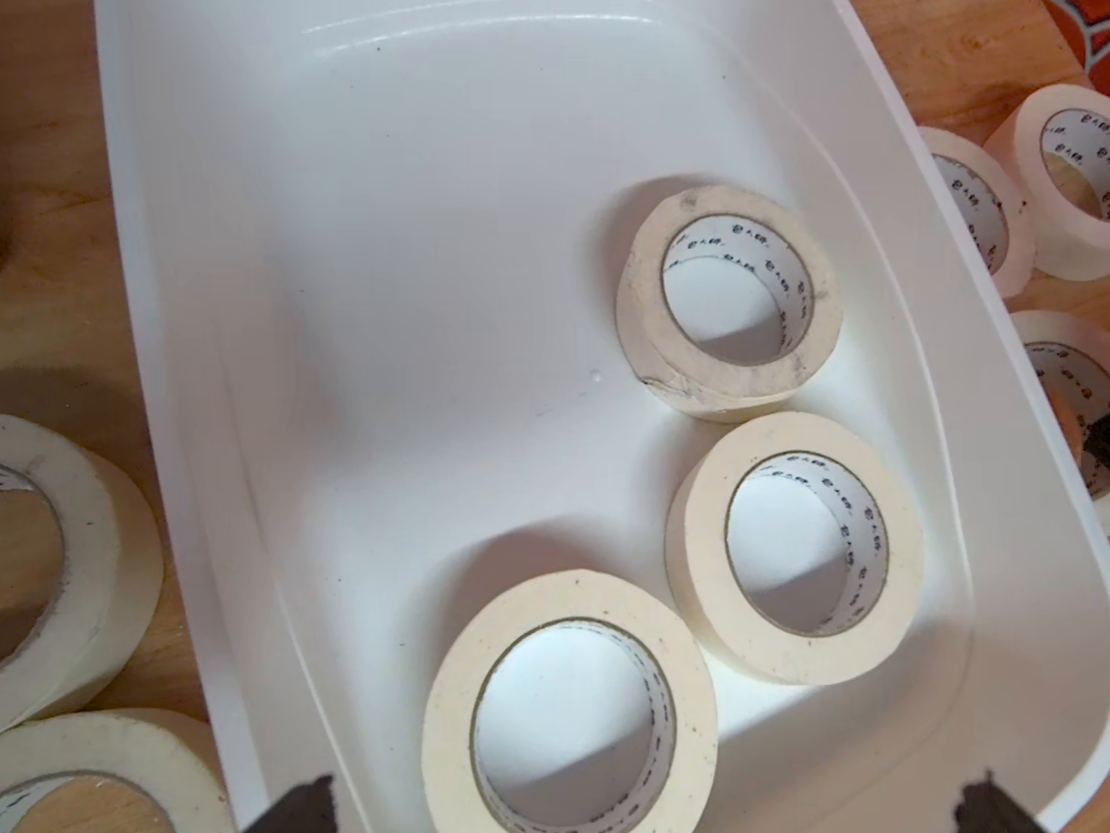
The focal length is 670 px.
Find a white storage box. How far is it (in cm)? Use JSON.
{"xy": [429, 59], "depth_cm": 38.1}
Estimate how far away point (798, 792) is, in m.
0.30
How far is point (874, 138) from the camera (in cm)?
34.2
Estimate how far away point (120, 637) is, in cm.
25.7
